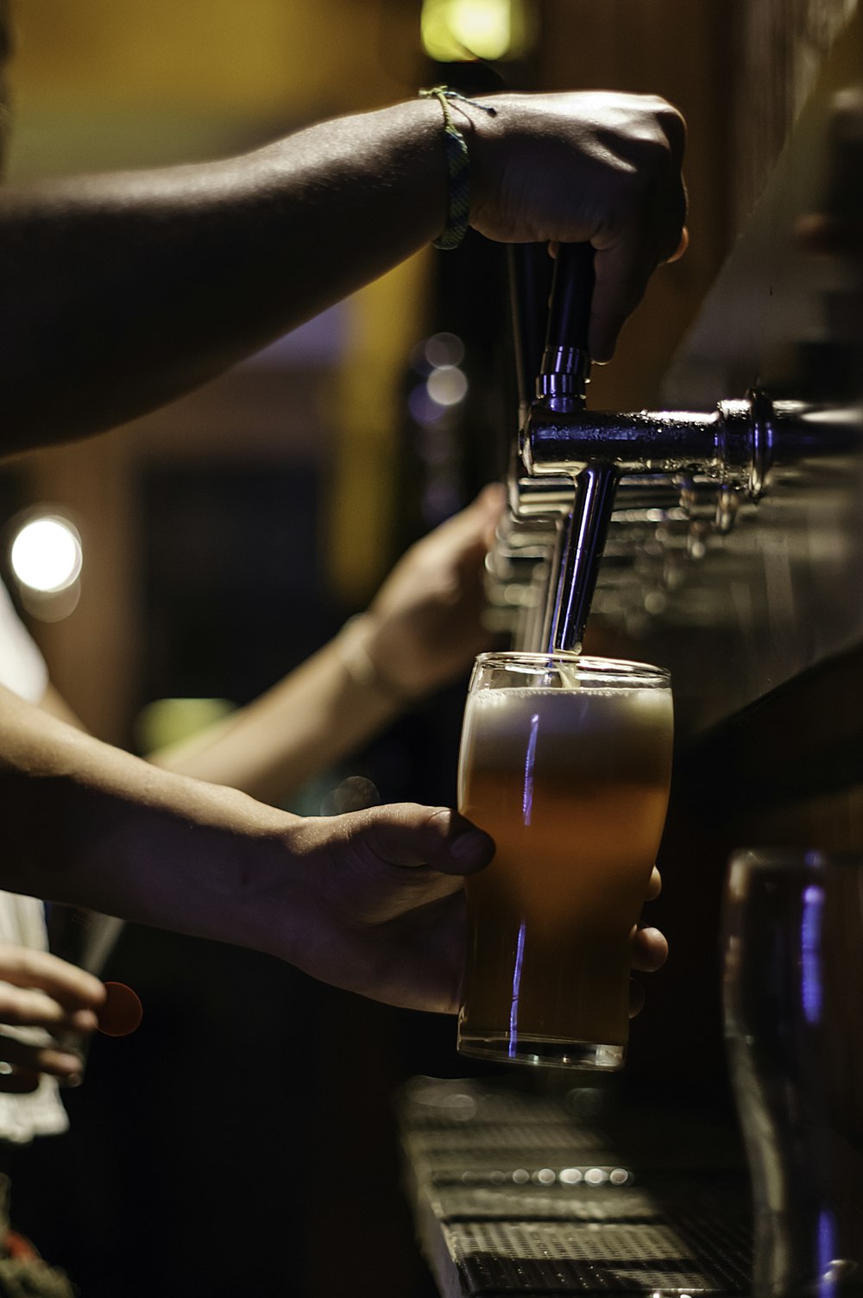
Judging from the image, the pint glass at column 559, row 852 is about 150 millimetres long.
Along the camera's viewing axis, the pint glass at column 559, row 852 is 778 millimetres out.
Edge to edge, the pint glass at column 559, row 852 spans 72 millimetres.
